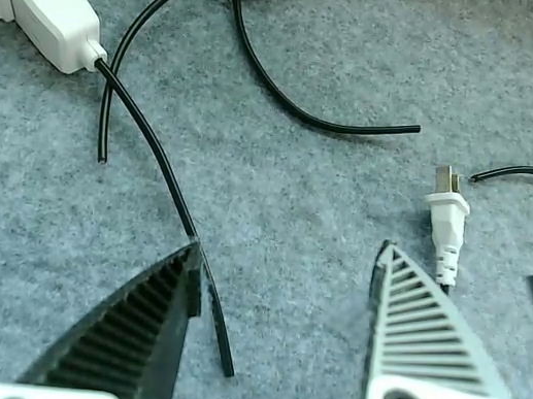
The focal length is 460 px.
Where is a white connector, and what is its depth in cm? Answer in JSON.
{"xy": [450, 209], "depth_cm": 20.2}
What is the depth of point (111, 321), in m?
0.09
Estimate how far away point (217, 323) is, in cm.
17.2
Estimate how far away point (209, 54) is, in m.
0.22
